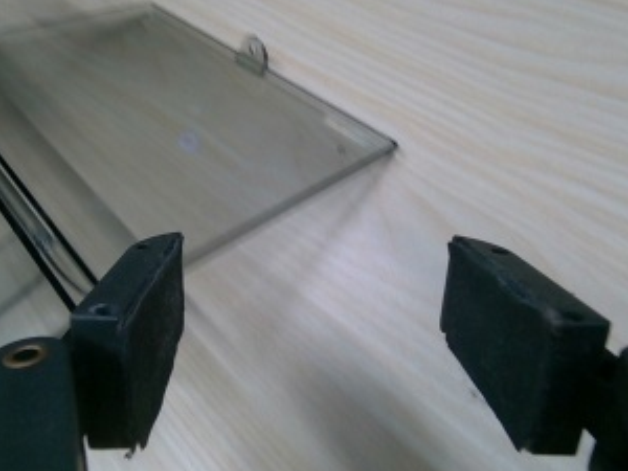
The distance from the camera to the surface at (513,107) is 19.3 cm.
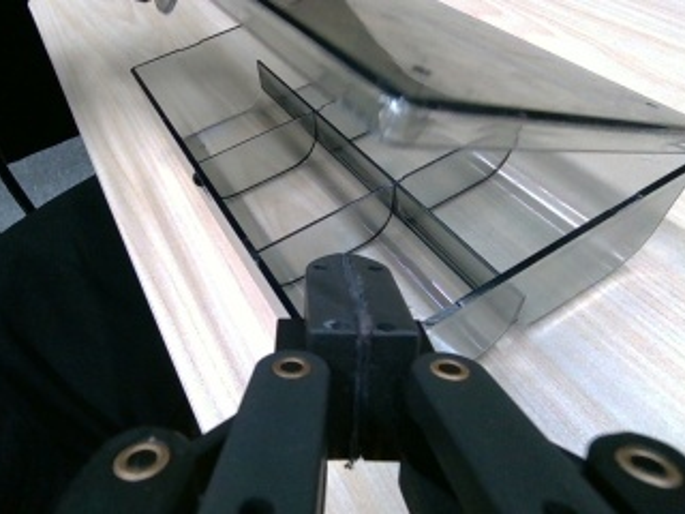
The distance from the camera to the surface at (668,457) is 5.6 cm.
